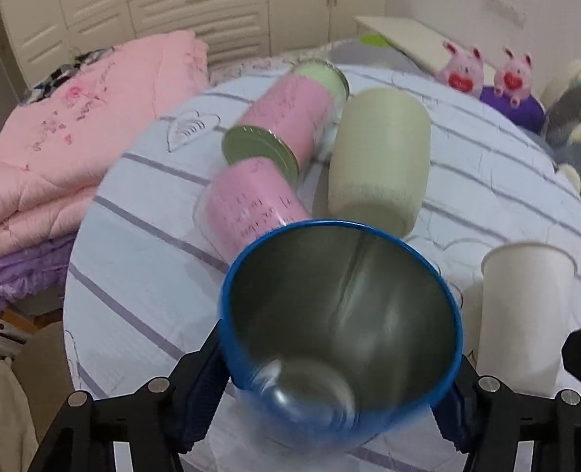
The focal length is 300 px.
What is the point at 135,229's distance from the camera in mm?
234

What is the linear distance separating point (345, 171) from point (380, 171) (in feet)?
0.07

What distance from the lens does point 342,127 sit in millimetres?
213

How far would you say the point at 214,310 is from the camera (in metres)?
0.19

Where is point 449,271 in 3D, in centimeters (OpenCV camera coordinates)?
(11.6, 2.6, 19.9)

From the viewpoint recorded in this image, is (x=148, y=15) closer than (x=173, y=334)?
No

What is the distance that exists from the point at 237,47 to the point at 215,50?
0.458ft

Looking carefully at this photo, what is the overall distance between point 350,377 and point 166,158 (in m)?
0.26

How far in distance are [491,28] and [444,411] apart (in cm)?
152.1

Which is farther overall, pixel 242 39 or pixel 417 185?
pixel 242 39

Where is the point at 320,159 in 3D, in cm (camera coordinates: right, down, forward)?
(2.7, -6.9, 26.7)

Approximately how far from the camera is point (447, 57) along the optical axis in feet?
3.30

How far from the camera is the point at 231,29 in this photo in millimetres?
1467

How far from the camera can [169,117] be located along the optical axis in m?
0.32

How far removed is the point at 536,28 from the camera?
659 millimetres

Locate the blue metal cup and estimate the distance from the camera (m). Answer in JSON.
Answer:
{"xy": [343, 330], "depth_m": 0.112}

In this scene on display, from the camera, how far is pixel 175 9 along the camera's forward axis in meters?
1.25

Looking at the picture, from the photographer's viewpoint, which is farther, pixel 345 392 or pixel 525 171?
pixel 525 171
